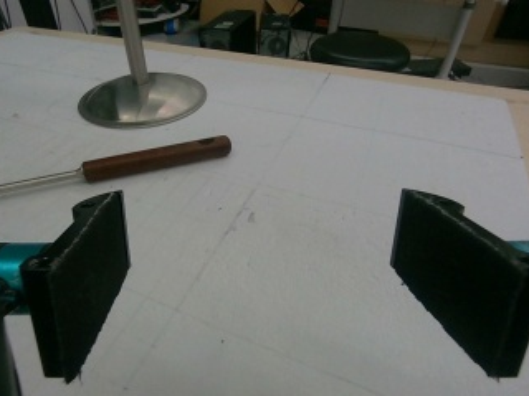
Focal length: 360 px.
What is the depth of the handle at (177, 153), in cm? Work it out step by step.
True size ≈ 12.3 cm
Edges: (84, 172), (230, 144)
Size in the image = √((230 - 84)² + (172 - 144)²) = 149 px
Distance from the camera = focal length × true size / size in the image = 360 × 12.3 / 149 = 29.7 cm
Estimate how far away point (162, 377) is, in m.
0.174
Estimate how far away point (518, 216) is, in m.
0.251
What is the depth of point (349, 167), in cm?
30.2
